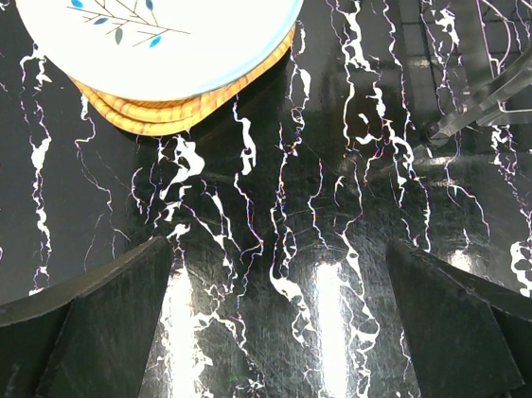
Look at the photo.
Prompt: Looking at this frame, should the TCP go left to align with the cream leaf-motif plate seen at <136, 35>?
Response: Yep.

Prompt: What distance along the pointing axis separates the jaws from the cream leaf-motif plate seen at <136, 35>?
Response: 173 mm.

